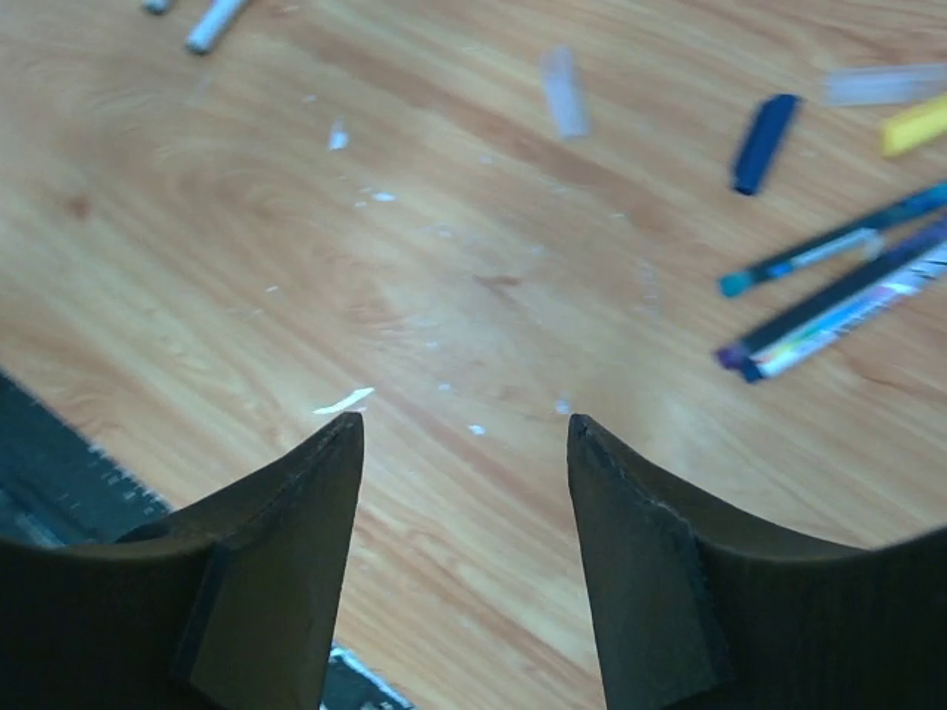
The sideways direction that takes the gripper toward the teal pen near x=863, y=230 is right.
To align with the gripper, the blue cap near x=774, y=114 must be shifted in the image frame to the left.
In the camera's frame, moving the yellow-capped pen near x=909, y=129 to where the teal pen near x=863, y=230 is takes 15 mm left, 39 mm down and 5 mm forward.
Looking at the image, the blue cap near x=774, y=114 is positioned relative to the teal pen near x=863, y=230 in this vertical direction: up.
